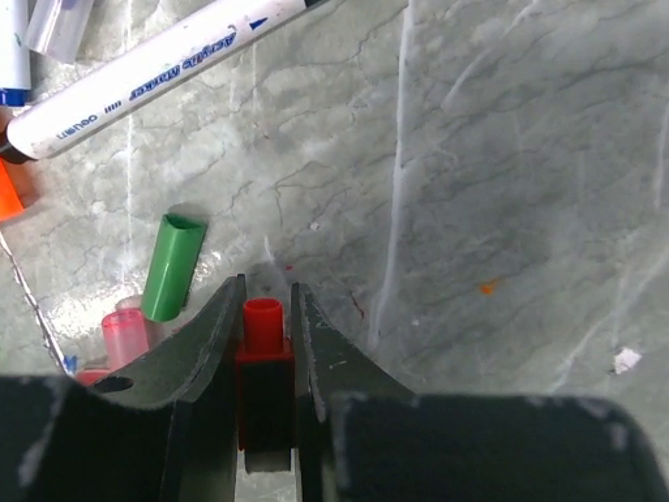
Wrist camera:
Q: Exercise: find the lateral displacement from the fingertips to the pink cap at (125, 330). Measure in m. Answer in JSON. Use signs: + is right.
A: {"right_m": -0.044}
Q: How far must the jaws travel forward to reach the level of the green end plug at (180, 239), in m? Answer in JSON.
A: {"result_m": 0.008}
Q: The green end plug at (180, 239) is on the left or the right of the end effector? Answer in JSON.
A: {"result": "left"}
